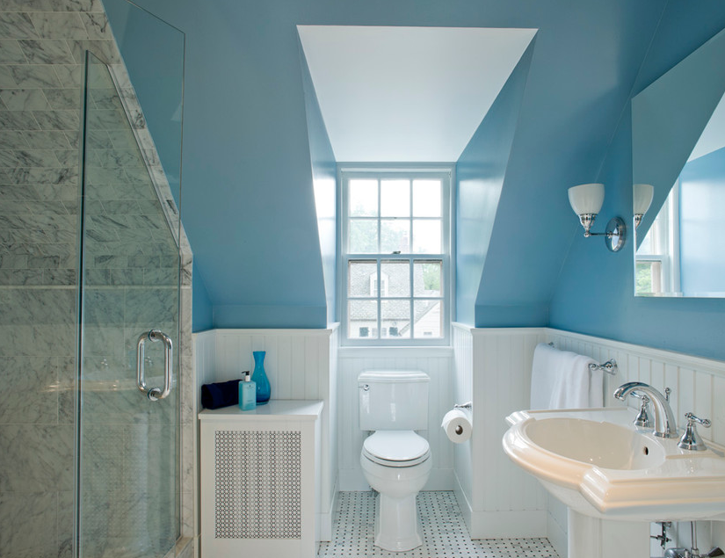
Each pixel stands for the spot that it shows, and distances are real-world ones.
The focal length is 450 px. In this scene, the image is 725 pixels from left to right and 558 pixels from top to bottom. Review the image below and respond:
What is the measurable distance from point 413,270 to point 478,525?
1.57 metres

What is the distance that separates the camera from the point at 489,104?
2115 millimetres

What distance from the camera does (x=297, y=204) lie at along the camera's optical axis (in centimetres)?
213

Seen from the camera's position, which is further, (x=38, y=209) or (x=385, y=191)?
(x=385, y=191)

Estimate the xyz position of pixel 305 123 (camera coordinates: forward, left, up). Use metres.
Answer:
(1.86, 0.23, 0.63)

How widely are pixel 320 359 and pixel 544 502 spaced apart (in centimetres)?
141

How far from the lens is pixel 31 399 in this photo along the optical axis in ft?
6.40

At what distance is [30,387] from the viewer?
1944mm

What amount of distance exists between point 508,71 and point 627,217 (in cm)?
76

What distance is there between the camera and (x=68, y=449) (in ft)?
6.12

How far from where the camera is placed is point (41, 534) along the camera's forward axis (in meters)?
1.78

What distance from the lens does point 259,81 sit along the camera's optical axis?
1738 millimetres

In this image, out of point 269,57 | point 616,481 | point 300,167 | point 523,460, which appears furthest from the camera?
point 300,167

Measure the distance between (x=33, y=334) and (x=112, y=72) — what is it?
1.17m

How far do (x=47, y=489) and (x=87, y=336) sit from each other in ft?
3.41

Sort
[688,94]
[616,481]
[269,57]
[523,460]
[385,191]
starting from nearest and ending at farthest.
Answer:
[616,481] → [523,460] → [688,94] → [269,57] → [385,191]

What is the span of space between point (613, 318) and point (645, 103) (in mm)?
824

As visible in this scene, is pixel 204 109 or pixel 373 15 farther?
pixel 204 109

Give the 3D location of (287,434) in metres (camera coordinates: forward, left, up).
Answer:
(2.13, 0.35, -0.73)

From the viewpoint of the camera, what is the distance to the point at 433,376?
116 inches

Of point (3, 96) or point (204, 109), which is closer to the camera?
point (3, 96)

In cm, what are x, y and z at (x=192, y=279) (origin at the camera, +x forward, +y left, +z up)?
(228, 84, 0)

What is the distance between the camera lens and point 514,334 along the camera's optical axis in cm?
239
